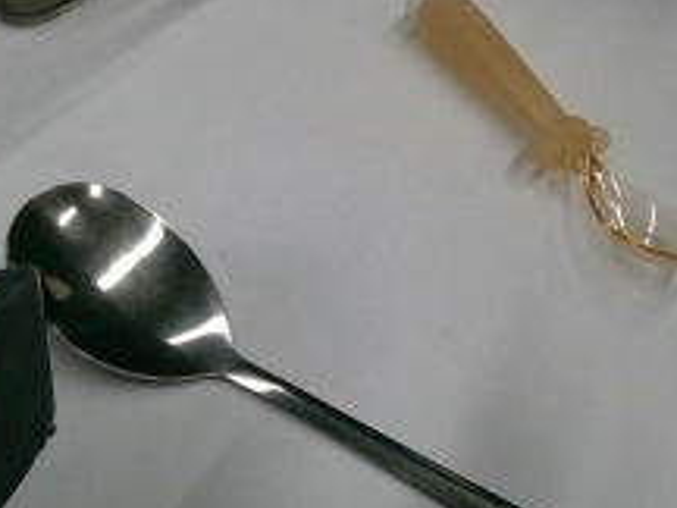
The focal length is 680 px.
**If I drew a straight line from the surface at column 280, row 258 to the metal spoon at column 130, row 293, how long would it be? (Unit: mm)**
My estimate is 40 mm.

**If I drew a straight line from the surface at column 267, row 318 to the surface at column 314, row 221, how long would it be? (Unit: mm)**
My estimate is 32 mm.

**If I drew a straight line from the surface at column 258, row 431 to the surface at column 173, row 255, how long would it be? (Unit: mm)**
My estimate is 41 mm.

**If I drew a straight line from the surface at column 352, row 217 to the surface at column 286, row 481, how long would it be? (Unit: mm)**
My estimate is 72 mm.

